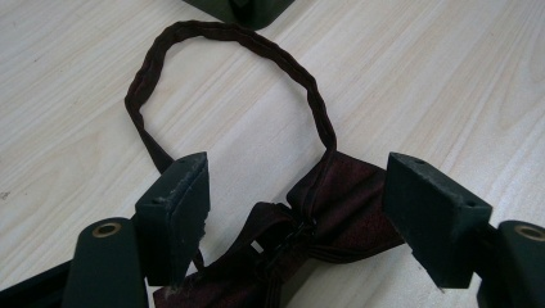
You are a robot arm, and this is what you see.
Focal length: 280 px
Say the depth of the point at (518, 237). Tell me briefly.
From the lens, the point at (518, 237) is about 6.1 centimetres away.
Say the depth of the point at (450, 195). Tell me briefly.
From the lens, the point at (450, 195) is about 7.0 centimetres away.
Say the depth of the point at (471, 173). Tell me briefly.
From the lens, the point at (471, 173) is about 14.1 centimetres away.
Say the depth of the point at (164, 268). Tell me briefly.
From the lens, the point at (164, 268) is about 7.0 centimetres away.
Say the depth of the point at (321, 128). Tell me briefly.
From the lens, the point at (321, 128) is about 15.6 centimetres away.
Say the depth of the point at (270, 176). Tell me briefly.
From the lens, the point at (270, 176) is about 15.1 centimetres away.
